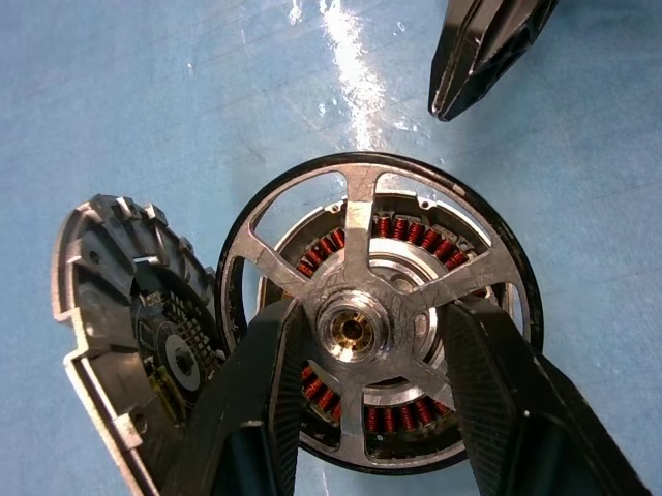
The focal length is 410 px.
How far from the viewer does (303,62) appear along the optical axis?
0.209 meters

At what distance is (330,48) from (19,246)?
0.704 ft

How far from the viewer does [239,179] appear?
20.5cm

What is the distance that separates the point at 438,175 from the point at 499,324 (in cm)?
3.6

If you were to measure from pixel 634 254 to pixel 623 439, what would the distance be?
0.069 meters

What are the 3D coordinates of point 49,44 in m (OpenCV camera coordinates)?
(-0.190, -0.141, 0.267)

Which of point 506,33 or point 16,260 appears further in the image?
point 16,260

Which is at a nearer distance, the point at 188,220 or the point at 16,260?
the point at 188,220

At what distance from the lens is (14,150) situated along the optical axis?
0.836 feet

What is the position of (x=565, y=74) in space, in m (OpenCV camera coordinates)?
(0.102, -0.078, 0.172)

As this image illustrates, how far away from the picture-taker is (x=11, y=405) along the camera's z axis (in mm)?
219

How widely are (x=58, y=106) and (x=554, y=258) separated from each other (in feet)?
0.963

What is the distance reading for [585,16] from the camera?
17.5cm

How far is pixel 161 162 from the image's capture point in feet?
0.723

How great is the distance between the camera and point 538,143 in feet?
0.558

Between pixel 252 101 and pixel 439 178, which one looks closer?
pixel 439 178

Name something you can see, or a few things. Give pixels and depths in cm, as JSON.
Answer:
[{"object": "spoked rotor", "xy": [357, 326], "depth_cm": 9.7}]

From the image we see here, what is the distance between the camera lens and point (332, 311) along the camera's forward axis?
0.311 ft
